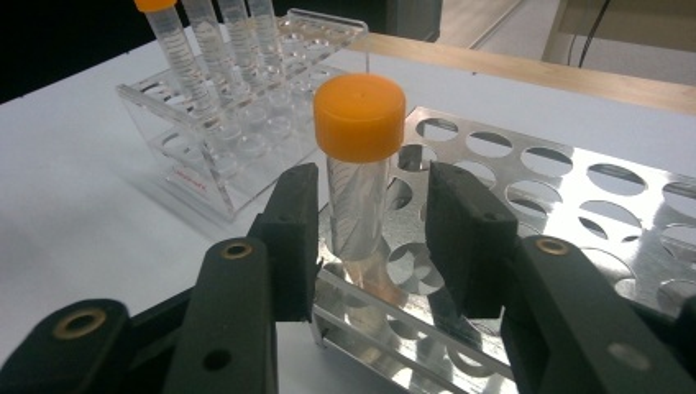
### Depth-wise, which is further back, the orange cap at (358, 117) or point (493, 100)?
point (493, 100)

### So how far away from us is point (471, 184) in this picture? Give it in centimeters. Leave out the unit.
8.6

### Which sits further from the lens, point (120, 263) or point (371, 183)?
point (120, 263)

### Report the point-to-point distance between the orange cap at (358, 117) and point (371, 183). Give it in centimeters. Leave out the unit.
2.0

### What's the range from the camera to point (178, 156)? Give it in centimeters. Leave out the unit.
22.4

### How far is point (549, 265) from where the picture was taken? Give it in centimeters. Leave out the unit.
6.4

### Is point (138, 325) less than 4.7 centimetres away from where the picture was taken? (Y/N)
N

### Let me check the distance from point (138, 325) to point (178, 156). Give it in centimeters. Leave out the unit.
18.2

